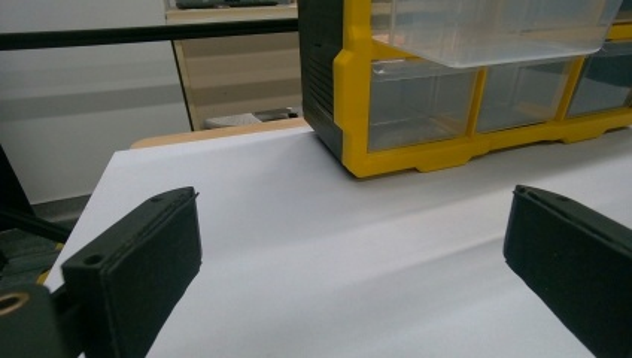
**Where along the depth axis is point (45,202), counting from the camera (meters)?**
1.278 m

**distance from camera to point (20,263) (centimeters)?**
114.3 cm

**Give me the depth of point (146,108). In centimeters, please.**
125.9 cm

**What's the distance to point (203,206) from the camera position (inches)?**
10.8 in

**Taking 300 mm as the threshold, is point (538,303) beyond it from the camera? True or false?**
False

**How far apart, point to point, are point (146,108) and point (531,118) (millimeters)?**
1296 mm

